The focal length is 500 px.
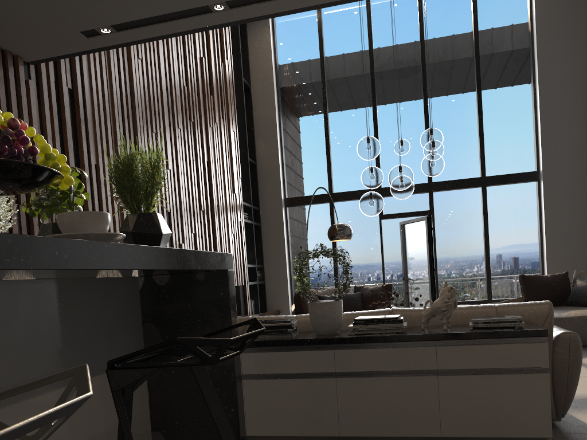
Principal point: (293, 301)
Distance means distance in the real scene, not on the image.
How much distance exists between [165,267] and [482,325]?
2.21 meters

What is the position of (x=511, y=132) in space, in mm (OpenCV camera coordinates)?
(3600, -2800, 8280)

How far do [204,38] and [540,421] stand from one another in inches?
238

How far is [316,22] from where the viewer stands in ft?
29.2

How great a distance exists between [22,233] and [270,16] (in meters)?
2.08

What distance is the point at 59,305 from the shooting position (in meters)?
1.21

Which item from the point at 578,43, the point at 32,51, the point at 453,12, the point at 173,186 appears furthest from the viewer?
the point at 453,12

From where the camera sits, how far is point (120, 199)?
141cm

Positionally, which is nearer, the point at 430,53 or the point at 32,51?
the point at 32,51

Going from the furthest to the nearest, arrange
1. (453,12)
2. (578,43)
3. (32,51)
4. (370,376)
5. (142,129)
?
(453,12) → (578,43) → (142,129) → (32,51) → (370,376)

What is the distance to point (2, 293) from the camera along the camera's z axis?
1.04 meters

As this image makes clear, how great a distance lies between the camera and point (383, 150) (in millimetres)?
8773

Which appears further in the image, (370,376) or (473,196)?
(473,196)

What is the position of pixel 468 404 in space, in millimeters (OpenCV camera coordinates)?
(970, 568, 2779)

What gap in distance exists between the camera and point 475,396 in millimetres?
2769

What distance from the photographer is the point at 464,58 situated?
8.38 m

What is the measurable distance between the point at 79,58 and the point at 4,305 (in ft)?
12.0

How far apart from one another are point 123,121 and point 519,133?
6.54 m

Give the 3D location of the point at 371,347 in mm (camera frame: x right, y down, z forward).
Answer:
(449, 265, 2901)

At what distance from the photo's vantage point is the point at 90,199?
3927 millimetres

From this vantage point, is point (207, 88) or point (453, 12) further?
point (453, 12)

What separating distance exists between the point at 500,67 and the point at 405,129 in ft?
5.79

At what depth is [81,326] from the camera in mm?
1280
